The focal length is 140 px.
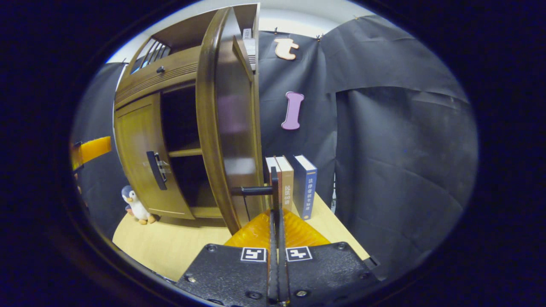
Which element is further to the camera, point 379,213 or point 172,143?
point 379,213

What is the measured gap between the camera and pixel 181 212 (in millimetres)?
407

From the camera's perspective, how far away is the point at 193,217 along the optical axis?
1.391ft

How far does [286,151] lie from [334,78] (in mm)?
750

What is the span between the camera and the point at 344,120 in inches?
32.68

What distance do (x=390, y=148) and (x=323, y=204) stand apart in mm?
457

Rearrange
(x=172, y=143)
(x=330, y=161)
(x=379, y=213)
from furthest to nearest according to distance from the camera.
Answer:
(x=330, y=161)
(x=379, y=213)
(x=172, y=143)

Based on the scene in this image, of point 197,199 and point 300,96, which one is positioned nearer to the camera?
point 197,199

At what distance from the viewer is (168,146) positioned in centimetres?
34.8

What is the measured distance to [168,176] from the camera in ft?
1.125

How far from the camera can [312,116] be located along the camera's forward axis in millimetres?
1000

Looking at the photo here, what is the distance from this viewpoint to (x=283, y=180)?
1.538 ft

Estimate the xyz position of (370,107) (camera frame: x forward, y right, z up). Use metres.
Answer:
(0.521, 0.481, 0.278)

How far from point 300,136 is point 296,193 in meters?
0.604

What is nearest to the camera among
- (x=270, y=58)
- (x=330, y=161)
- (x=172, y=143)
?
(x=172, y=143)

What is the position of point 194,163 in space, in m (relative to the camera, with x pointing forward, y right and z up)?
(0.673, -0.442, -0.046)

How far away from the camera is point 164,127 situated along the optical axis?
30.9 cm

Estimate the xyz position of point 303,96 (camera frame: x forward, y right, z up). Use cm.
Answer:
(93.3, 22.6, 52.2)

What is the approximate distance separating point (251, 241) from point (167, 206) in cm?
53.2

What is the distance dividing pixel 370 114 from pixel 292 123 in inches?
23.05

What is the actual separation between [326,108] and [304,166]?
2.511ft

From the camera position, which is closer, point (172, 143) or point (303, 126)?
point (172, 143)

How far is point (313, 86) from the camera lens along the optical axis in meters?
0.924
